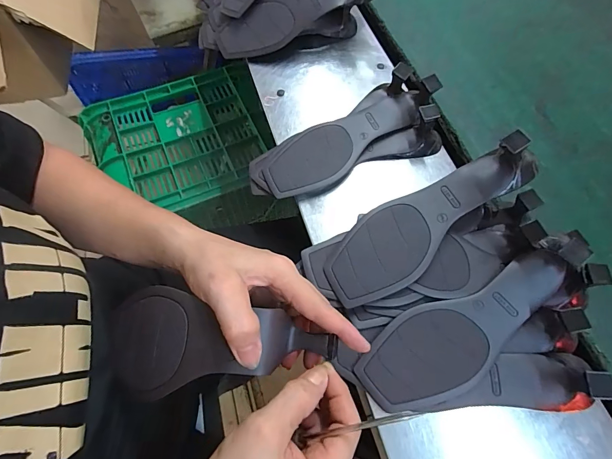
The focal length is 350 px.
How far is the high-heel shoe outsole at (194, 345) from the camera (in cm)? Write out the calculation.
Edge pixels: (125, 388), (333, 337)
True size ≈ 15.7 cm
Apparent size = √((333 − 125)² + (388 − 337)²) = 214 px
Distance = focal length × true size ÷ apparent size = 350 × 15.7 ÷ 214 = 25.7 cm
